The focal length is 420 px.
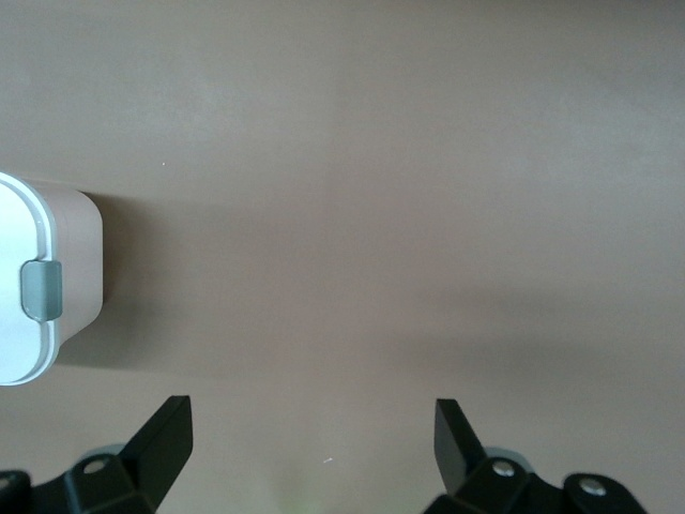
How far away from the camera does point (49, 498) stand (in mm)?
102

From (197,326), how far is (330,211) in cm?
25.4

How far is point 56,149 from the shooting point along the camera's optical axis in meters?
0.553

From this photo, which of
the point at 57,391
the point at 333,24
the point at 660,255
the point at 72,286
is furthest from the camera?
the point at 57,391

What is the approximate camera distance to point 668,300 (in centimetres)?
57.8

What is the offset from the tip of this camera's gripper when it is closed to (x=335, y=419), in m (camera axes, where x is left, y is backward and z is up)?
(0.004, -0.459, -0.182)

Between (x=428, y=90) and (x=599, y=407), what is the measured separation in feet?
1.710

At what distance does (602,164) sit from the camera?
21.43 inches

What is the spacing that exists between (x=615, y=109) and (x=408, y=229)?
30.8cm

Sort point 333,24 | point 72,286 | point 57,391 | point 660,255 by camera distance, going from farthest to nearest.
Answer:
point 57,391
point 660,255
point 333,24
point 72,286

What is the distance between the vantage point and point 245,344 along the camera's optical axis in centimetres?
60.2

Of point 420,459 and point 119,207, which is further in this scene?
point 420,459

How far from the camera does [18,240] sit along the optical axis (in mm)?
422

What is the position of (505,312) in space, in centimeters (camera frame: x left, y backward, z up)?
(-22.7, -58.6, -7.6)

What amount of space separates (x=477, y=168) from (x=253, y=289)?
34.9 cm

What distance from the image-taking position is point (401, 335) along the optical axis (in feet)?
1.952

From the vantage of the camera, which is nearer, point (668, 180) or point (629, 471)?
point (668, 180)

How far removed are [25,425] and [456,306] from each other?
68.1cm

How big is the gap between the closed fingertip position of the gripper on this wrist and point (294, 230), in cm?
42.1

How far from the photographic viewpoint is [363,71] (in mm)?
528

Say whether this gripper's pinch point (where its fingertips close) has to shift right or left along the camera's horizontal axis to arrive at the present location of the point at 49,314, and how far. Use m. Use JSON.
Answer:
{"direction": "left", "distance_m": 0.302}

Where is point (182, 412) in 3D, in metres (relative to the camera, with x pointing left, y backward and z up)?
(0.060, -0.151, -0.057)

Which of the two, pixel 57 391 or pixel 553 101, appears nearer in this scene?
pixel 553 101

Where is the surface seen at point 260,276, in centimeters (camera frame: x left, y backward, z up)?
(11.9, -58.2, -2.5)

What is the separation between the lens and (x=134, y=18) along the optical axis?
0.521 meters

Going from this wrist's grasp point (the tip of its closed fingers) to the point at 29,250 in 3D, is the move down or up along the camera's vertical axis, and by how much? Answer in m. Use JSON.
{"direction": "up", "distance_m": 0.069}

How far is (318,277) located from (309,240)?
54 mm
